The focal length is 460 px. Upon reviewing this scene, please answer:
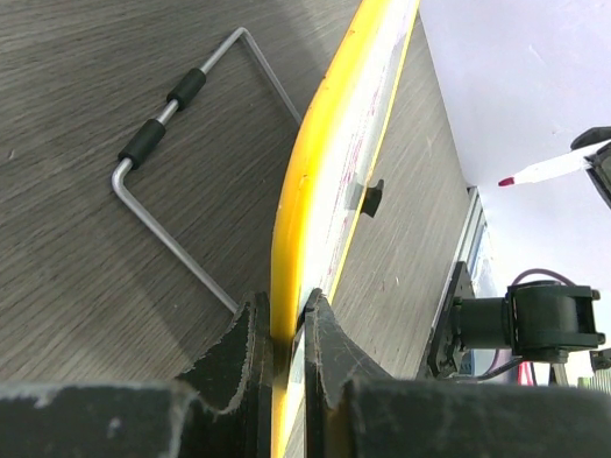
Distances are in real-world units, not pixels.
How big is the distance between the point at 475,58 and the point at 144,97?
0.589 meters

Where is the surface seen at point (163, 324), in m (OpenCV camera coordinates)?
(-0.067, 0.045, 0.213)

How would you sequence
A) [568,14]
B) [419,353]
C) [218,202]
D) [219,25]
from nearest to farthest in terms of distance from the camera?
[218,202]
[219,25]
[419,353]
[568,14]

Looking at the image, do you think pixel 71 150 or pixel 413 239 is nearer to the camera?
pixel 71 150

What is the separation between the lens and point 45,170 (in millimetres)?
178

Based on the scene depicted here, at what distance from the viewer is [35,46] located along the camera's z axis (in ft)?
0.597

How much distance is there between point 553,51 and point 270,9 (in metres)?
0.487

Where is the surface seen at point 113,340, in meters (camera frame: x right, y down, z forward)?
(-0.082, 0.048, 0.190)

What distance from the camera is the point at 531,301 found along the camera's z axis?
50.6cm

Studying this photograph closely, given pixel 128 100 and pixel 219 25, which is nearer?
pixel 128 100

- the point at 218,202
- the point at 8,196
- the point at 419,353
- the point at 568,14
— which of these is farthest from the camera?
the point at 568,14

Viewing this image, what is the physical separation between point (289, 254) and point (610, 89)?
2.366 ft

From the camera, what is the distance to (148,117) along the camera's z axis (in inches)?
8.85

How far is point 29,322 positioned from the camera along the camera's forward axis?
0.537 feet

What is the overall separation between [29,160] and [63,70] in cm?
4.4

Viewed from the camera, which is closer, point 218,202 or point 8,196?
point 8,196

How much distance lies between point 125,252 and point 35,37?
0.307 ft

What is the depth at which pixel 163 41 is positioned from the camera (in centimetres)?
24.1

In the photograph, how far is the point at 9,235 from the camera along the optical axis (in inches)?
6.42

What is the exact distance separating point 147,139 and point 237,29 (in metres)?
0.117

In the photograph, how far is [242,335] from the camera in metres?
0.103

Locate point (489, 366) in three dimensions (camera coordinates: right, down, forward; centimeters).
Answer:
(24.8, 18.5, 61.1)

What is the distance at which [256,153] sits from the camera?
0.962ft
